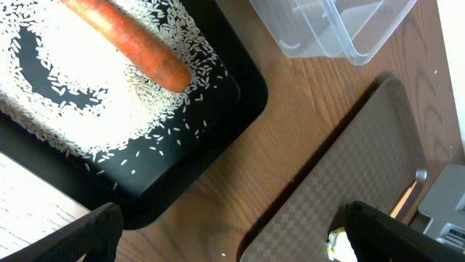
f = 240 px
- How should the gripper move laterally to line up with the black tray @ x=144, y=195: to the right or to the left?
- Left.
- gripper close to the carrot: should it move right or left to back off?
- Right.
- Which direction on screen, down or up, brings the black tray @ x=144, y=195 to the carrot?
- Up.
